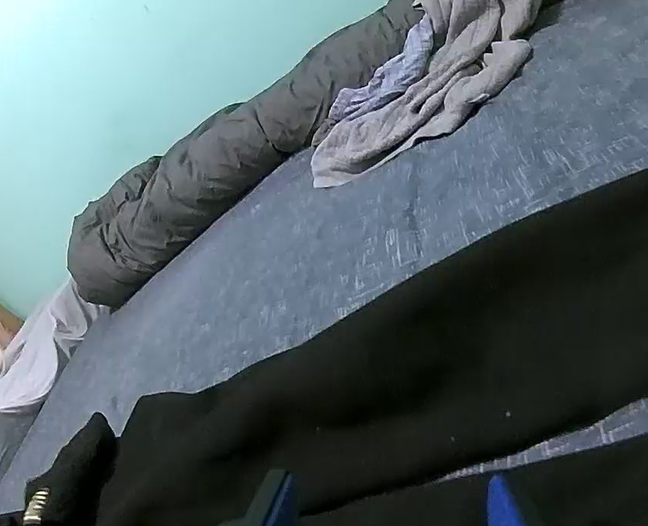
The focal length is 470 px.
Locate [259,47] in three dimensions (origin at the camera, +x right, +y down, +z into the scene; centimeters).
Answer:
(-17.7, -55.5, 110.3)

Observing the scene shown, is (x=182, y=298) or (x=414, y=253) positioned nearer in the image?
(x=414, y=253)

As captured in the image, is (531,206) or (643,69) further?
(643,69)

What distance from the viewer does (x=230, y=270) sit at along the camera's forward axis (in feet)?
1.958

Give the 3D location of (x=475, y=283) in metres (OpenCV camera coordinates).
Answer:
(0.063, 0.008, 0.190)

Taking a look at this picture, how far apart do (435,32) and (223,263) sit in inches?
20.05

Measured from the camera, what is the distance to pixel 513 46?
579 millimetres

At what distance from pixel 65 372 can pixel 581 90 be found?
1.152 meters

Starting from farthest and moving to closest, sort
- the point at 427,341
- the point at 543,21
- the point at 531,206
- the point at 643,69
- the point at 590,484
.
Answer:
the point at 543,21, the point at 643,69, the point at 531,206, the point at 427,341, the point at 590,484

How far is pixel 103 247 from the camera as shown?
1054 millimetres

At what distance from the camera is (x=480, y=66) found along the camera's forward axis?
61.9cm

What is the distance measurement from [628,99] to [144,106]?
1.220 meters

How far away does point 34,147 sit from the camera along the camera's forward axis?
1290mm

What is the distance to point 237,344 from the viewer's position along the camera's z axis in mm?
399

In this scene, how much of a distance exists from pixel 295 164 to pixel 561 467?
2.539 ft

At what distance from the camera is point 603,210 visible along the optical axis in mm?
176

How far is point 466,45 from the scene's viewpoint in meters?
0.651

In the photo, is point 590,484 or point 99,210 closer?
point 590,484

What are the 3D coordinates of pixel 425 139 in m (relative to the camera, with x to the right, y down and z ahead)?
(0.115, -0.149, 0.535)

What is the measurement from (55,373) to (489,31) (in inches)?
49.61

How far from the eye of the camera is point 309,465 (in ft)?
0.655

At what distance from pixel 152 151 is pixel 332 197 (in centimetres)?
93.0

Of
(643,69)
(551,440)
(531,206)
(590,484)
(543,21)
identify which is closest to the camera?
(590,484)
